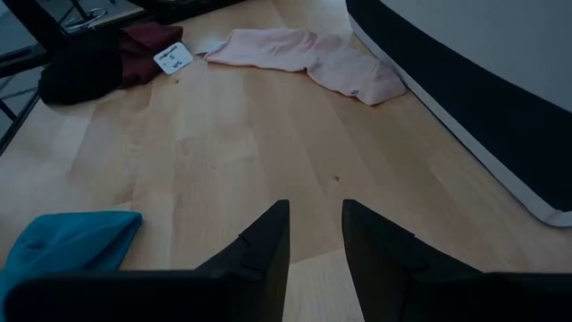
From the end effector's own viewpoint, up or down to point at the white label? Up
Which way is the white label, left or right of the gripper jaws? Left
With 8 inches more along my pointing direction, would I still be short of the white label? Yes
